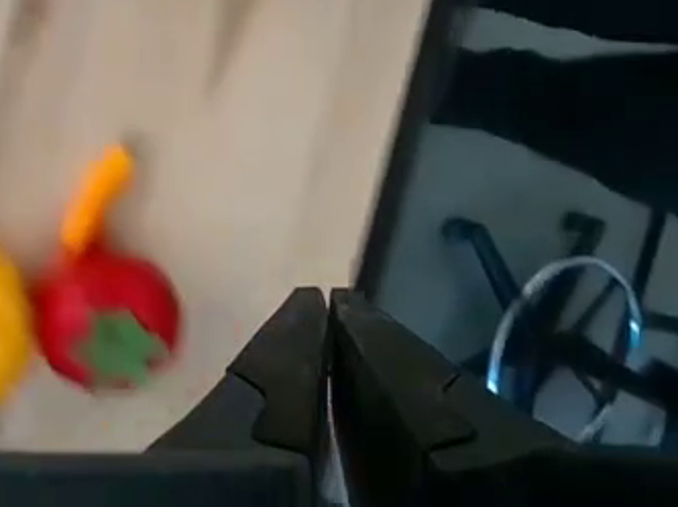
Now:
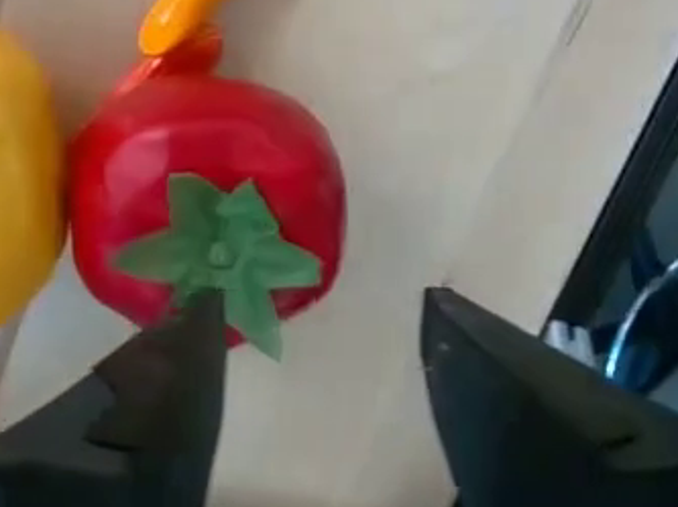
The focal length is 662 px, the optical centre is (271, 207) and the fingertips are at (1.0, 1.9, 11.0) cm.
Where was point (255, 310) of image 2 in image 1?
[137, 370]
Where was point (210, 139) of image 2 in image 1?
[107, 293]
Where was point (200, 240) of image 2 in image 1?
[105, 341]
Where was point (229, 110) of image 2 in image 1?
[115, 278]
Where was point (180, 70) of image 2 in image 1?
[88, 256]
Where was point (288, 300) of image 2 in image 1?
[155, 360]
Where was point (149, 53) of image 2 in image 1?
[70, 247]
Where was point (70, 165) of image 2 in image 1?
[36, 308]
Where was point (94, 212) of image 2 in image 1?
[53, 332]
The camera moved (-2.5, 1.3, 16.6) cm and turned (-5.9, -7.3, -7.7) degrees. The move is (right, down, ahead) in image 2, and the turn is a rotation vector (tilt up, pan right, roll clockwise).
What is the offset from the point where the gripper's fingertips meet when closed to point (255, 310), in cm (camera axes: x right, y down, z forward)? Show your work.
Same point in image 1: (137, 370)
Lens distortion: small
With the camera's turn undone = (137, 370) rotated by (5.9, 7.3, 7.7) degrees = (209, 284)
Disparity in x = 209 - 255 = -46 px
Pixels from centre = 209 - 271 = -62 px
Depth = (focal length · move right - pixels from centre · move ahead) / disparity = (662 · (-2.5) - (-62) · 16.6) / (-46) = (-1655 - (-1029.2)) / (-46) = -625.8 / (-46) = 13.6 cm
Right of the camera = (x - centre x) · depth / focal length = (255 - 271) · 13.6 / 662 = -0.3 cm
Down from the camera = (y - centre y) · depth / focal length = (310 - 207) · 13.6 / 662 = 2.1 cm
Offset = (right, down, depth) - fingertips = (-0.3, 2.1, 13.6) - (1.0, 1.9, 11.0) = (-1.3, 0.2, 2.6) cm
Between the fingers? no
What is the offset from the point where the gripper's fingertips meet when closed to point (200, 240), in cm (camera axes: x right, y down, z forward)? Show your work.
Same point in image 1: (105, 341)
Lens distortion: small, but the shift is too small to rely on once the turn is undone
Depth by eye ≈ 13.8 cm
Right of the camera = (x - centre x) · depth / focal length = (200 - 271) · 13.8 / 662 = -1.5 cm
Down from the camera = (y - centre y) · depth / focal length = (240 - 207) · 13.8 / 662 = 0.7 cm
Offset = (right, down, depth) - fingertips = (-1.5, 0.7, 13.8) - (1.0, 1.9, 11.0) = (-2.5, -1.2, 2.8) cm
Between the fingers? no
